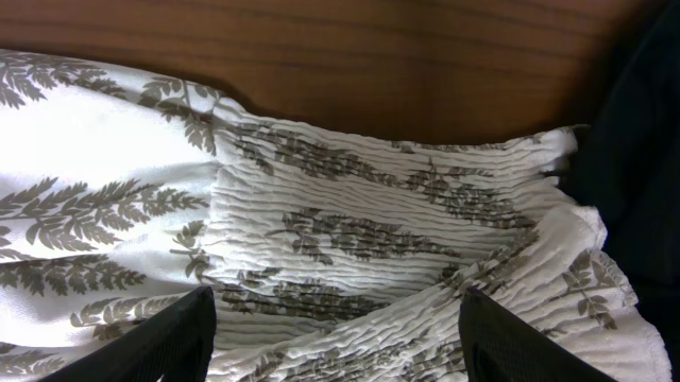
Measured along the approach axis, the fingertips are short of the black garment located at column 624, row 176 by 3.6in.
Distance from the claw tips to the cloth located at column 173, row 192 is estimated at 3.7in.
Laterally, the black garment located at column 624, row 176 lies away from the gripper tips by 5.7in right.
